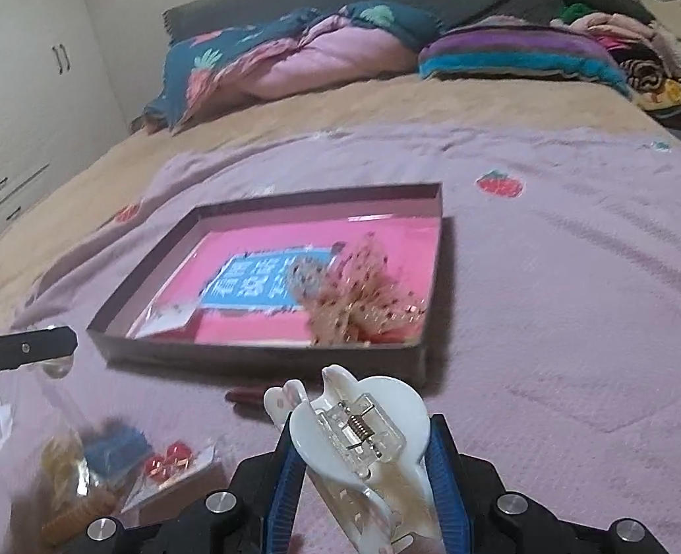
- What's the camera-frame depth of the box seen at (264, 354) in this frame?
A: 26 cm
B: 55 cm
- A
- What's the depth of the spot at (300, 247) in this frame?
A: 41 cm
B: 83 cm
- A
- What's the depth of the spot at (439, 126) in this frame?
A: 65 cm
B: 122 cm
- A
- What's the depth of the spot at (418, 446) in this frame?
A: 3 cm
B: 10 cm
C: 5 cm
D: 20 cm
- B
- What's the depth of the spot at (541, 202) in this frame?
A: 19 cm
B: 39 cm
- B
